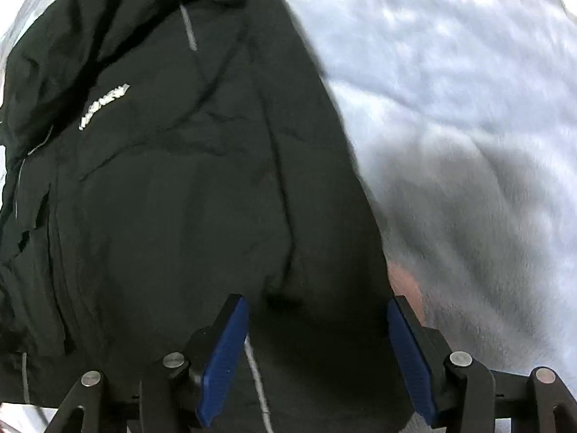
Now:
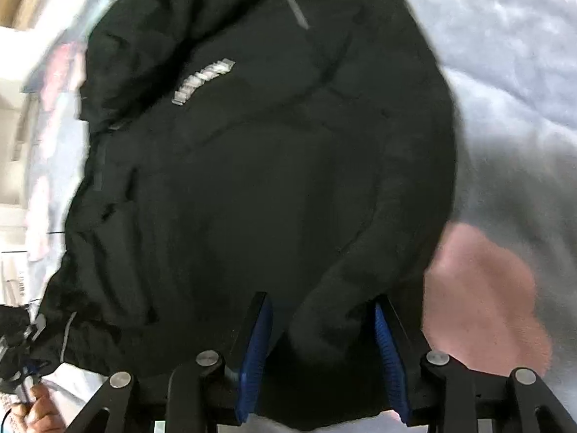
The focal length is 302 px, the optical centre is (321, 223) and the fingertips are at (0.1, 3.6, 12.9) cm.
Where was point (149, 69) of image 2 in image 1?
[56, 94]
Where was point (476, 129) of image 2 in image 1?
[352, 138]
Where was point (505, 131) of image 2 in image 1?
[382, 138]
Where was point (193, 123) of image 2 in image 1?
[90, 149]
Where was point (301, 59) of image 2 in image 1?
[185, 80]
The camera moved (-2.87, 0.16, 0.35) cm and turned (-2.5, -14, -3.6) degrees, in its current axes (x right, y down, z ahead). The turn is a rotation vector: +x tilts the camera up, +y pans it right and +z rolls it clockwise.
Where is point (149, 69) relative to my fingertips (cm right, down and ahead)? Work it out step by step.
In image 1: (56, 94)
Lens distortion: too large to triangulate
Depth by eye ≈ 22.6 cm
Right of the camera ≈ -16.4 cm
Down from the camera ≈ -14.7 cm
Offset = (right, down, depth) − fingertips = (-16.4, -14.7, 22.6) − (0.1, 3.6, 12.9) = (-16.5, -18.3, 9.7) cm
Between the fingers? no
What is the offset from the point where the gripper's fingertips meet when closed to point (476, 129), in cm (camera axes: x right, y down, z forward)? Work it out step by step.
In image 1: (352, 138)
Lens distortion: too large to triangulate
Depth by eye ≈ 14.9 cm
Right of the camera ≈ 8.8 cm
Down from the camera ≈ -5.3 cm
Offset = (right, down, depth) − fingertips = (8.8, -5.3, 14.9) − (0.1, 3.6, 12.9) = (8.7, -8.9, 2.0) cm
Between the fingers? no
